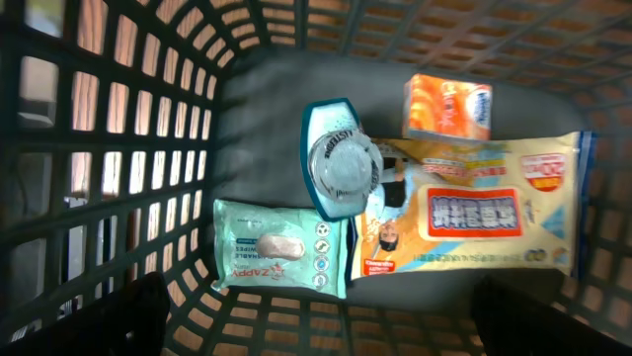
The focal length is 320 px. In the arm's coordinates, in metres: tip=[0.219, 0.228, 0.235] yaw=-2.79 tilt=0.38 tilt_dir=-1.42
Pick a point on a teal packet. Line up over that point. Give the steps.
Teal packet: pixel (279, 247)
Going straight down, the gripper lands at: (299, 193)
Error right in the image ~ -0.018 m
Error up in the image ~ -0.046 m
Image right, in the arm's axes = (cos(yaw), sin(yaw)) = (cos(-2.79), sin(-2.79)) = (-0.939, -0.344)
Image up, in the arm's axes = (-sin(yaw), cos(yaw)) = (0.344, -0.939)
Move = error right * image right + error up * image up = -0.018 * (-0.939, -0.344) + (-0.046) * (0.344, -0.939) = (0.001, 0.049) m
New position = tip + move = (0.219, 0.228) + (0.001, 0.049) = (0.220, 0.277) m
Length of the move = sqrt(0.001**2 + 0.049**2) = 0.049 m
Already lined up (within 0.02 m)? 0.049 >= 0.02, so no
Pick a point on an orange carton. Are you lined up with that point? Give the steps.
Orange carton: pixel (448, 104)
Going straight down, the gripper lands at: (299, 193)
Error right in the image ~ 0.127 m
Error up in the image ~ 0.083 m
Image right, in the arm's axes = (cos(yaw), sin(yaw)) = (cos(-2.79), sin(-2.79)) = (-0.939, -0.344)
Image up, in the arm's axes = (-sin(yaw), cos(yaw)) = (0.344, -0.939)
Move = error right * image right + error up * image up = 0.127 * (-0.939, -0.344) + 0.083 * (0.344, -0.939) = (-0.091, -0.122) m
New position = tip + move = (0.219, 0.228) + (-0.091, -0.122) = (0.128, 0.106) m
Length of the move = sqrt((-0.091)**2 + (-0.122)**2) = 0.152 m
Lined up (within 0.02 m)? 0.152 >= 0.02, so no
